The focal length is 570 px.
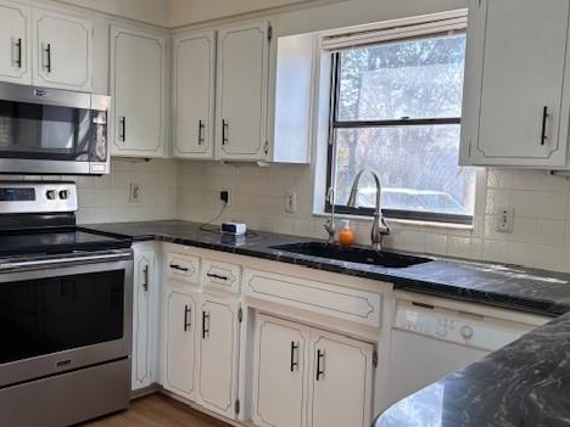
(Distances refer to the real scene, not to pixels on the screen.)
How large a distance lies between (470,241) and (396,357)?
2.45 ft

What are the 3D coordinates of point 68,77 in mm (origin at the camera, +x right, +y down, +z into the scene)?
(-1179, -744, 3106)

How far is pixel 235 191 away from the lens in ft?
12.1

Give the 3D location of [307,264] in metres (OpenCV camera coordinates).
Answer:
(0.10, 0.22, 2.47)

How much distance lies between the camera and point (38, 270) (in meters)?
2.64

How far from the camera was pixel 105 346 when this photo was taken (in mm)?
2954

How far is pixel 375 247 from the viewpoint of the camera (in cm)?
287

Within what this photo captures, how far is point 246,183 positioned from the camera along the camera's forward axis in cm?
362

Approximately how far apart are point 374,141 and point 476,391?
2298 mm

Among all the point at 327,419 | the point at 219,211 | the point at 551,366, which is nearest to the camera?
the point at 551,366

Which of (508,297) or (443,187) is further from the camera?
(443,187)

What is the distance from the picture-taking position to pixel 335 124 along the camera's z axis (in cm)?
332

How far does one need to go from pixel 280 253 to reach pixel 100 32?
1.73 metres

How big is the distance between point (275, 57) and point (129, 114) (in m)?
0.98

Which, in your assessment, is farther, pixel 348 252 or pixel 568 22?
pixel 348 252

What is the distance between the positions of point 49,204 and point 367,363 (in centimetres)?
199

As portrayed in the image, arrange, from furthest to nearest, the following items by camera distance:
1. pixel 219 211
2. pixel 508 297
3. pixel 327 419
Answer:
pixel 219 211 > pixel 327 419 > pixel 508 297

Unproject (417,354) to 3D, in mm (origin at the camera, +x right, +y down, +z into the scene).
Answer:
(498, 533, 2156)

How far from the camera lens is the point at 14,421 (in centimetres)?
262

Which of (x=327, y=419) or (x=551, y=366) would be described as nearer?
(x=551, y=366)

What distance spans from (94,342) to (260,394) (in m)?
0.89

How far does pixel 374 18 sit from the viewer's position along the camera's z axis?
270cm

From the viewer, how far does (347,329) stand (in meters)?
2.41
